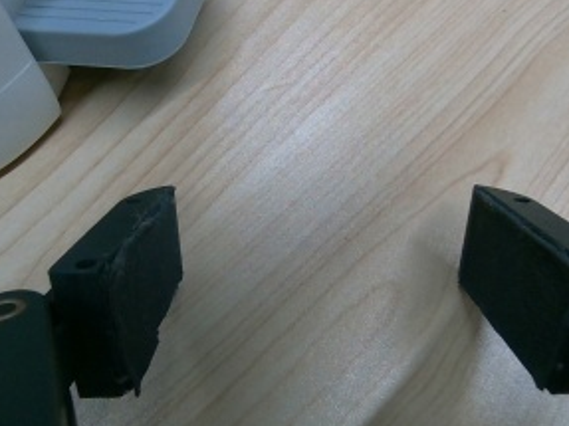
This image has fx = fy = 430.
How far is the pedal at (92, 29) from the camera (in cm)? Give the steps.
Physical size: about 3.9 cm
Edge pixels: (18, 29), (189, 29)
Size in the image = 189 - 18 = 171 px
Depth = focal length * physical size / size in the image = 430 * 3.9 / 171 = 9.8 cm
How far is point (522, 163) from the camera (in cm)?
12.0
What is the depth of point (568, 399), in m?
0.094
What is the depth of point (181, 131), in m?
0.123
